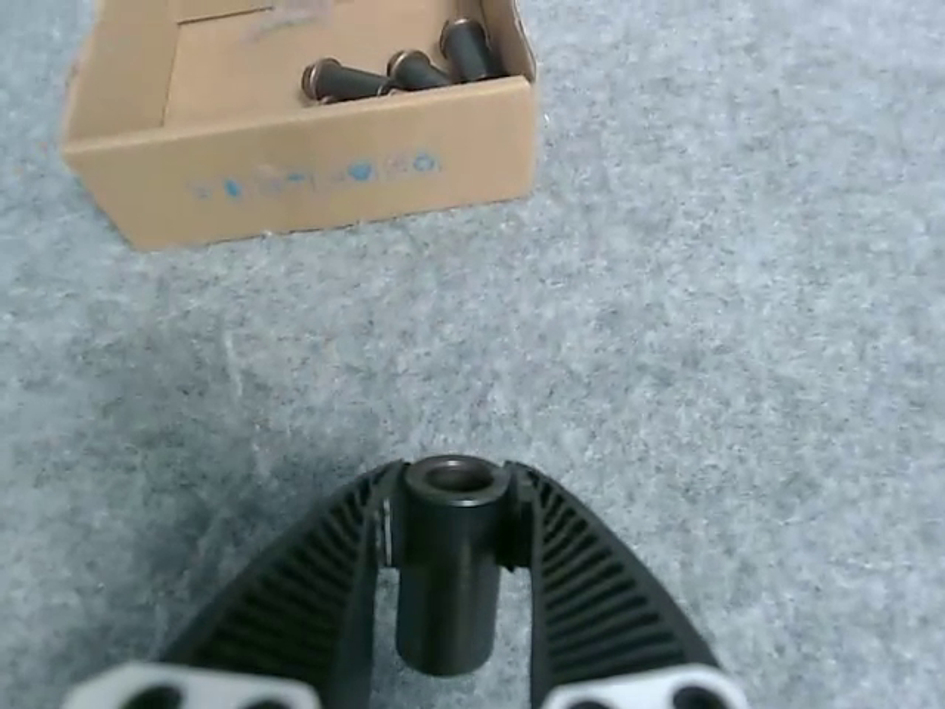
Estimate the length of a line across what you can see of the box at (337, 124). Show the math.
Actual size: about 15.0 cm
Edges: (65, 124), (538, 124)
Size in the image = 538 - 65 = 473 px
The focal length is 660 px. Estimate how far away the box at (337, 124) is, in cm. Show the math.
Distance = focal length * actual size / size in the image = 660 * 15.0 / 473 = 20.9 cm
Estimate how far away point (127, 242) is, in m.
0.246
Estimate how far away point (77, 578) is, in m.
0.182
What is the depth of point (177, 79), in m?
0.294
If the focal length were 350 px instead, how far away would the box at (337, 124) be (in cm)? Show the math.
Distance = focal length * actual size / size in the image = 350 * 15.0 / 473 = 11.1 cm
